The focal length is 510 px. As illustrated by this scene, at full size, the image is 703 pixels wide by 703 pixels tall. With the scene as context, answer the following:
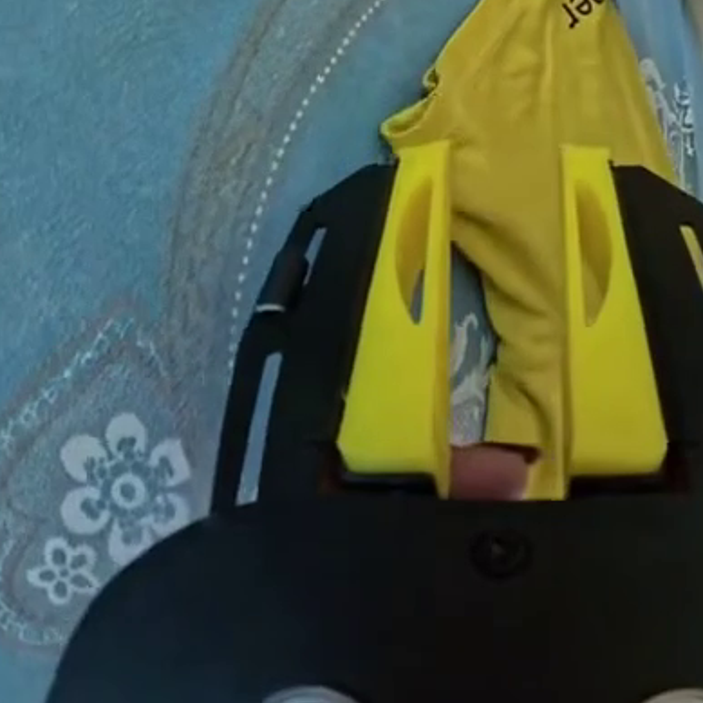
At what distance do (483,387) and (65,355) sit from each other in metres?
0.184

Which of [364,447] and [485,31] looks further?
[485,31]

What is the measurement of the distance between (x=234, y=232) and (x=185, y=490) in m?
0.074

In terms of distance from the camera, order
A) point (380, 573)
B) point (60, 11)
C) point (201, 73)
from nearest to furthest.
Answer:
point (380, 573) → point (60, 11) → point (201, 73)

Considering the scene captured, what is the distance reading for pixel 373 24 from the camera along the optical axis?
16.1 centimetres

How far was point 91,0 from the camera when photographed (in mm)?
102

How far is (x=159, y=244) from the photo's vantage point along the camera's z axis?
131 mm

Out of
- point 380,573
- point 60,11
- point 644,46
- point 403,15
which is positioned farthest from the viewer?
point 644,46

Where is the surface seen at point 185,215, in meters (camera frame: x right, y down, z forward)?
(-0.046, -0.033, 0.134)

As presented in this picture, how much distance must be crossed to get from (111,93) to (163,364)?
0.070 m

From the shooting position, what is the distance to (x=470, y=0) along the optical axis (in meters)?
0.196

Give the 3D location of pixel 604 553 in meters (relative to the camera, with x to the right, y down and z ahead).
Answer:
(0.026, 0.025, 0.053)

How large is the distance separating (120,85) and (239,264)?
58 millimetres

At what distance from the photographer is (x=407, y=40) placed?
173mm

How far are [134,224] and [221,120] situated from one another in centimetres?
3.8

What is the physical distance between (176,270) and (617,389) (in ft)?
0.365

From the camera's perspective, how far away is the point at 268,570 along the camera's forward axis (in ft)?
0.201

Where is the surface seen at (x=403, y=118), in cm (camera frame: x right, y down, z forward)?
(1.7, -8.4, 17.2)

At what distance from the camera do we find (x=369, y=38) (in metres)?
0.161

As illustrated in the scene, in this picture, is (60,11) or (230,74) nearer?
(60,11)

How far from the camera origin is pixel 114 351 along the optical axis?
12.8cm

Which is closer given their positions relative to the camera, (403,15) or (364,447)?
(364,447)

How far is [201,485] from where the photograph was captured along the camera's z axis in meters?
0.150
